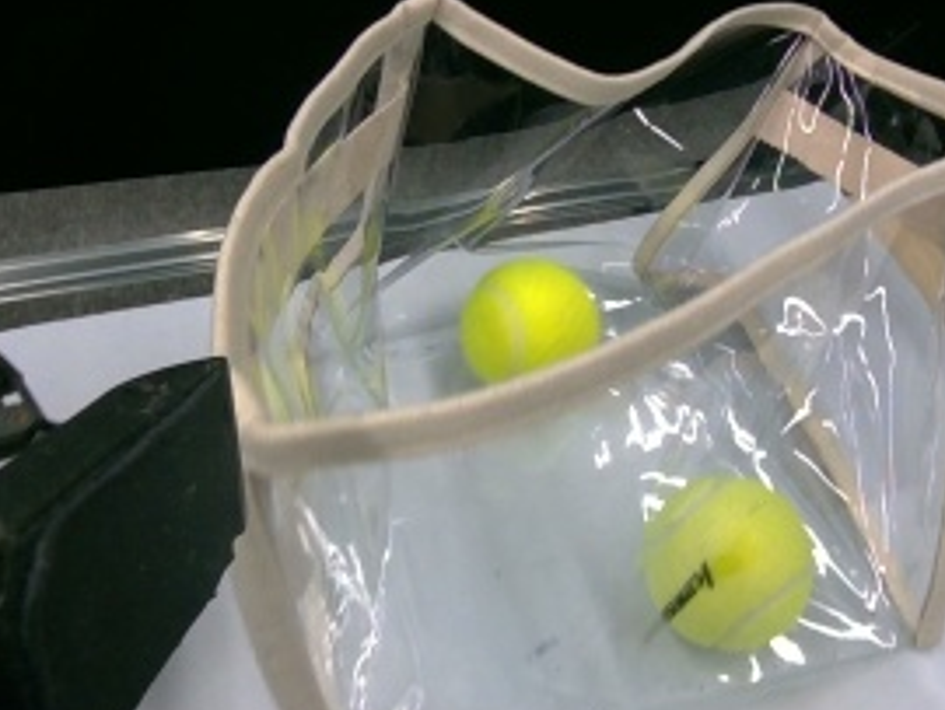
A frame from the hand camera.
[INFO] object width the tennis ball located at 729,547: 6.7 centimeters.
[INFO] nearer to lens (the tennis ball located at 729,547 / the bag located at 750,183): The tennis ball.
